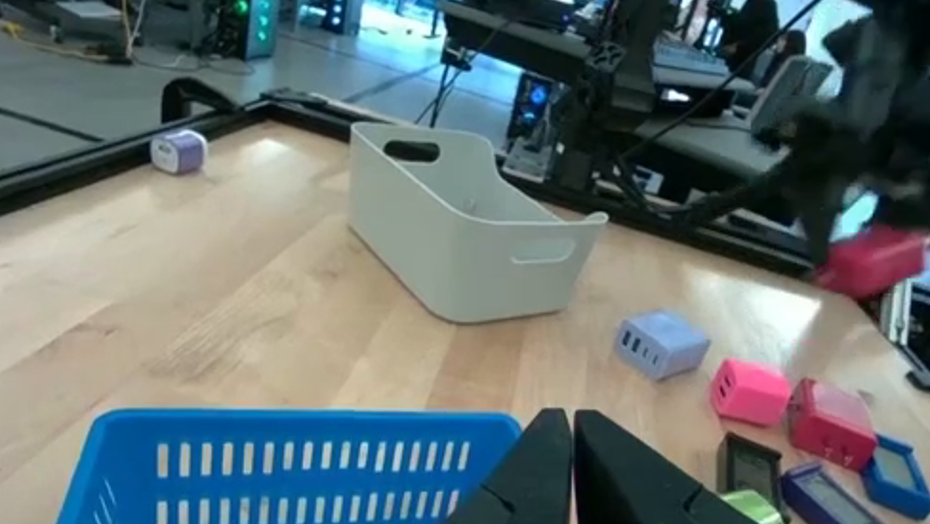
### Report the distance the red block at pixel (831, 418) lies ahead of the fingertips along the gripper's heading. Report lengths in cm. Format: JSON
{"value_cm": 26.2}

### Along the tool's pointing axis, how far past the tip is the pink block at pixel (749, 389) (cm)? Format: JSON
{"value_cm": 27.2}

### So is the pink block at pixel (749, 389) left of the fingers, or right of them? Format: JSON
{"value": "right"}

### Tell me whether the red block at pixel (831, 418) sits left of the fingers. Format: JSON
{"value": false}

